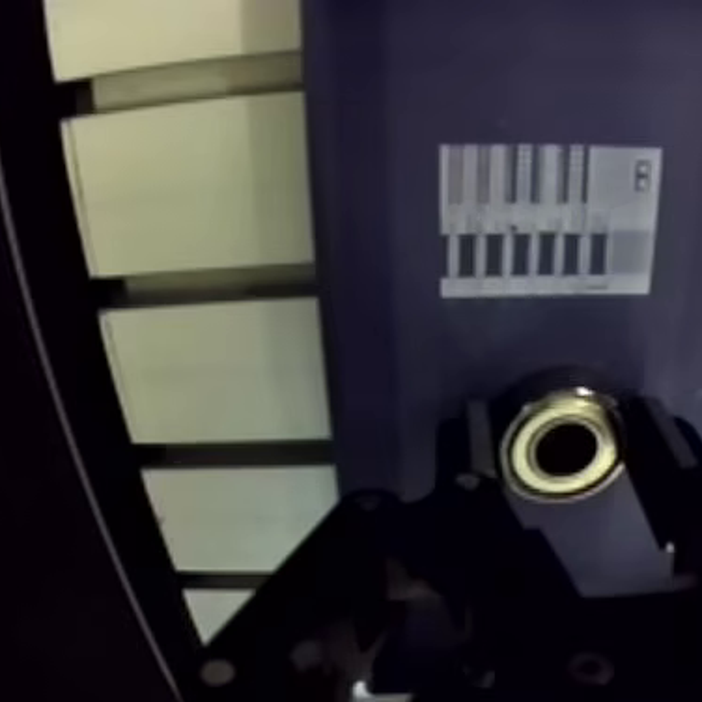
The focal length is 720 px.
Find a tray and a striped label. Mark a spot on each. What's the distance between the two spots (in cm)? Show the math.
Tray: pixel (387, 226), depth ≈ 15.5 cm
Striped label: pixel (547, 223), depth ≈ 15.7 cm
Difference across the image ≈ 3.6 cm
Depth difference = 15.7 - 15.5 = 0.2 cm
Distance = √(difference across the image² + depth difference²) = √(3.6² + 0.2²) = 3.6 cm
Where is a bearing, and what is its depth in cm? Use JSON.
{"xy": [566, 445], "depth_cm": 17.9}
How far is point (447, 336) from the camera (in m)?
0.17
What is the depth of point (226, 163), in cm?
15.3
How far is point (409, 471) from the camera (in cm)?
18.8
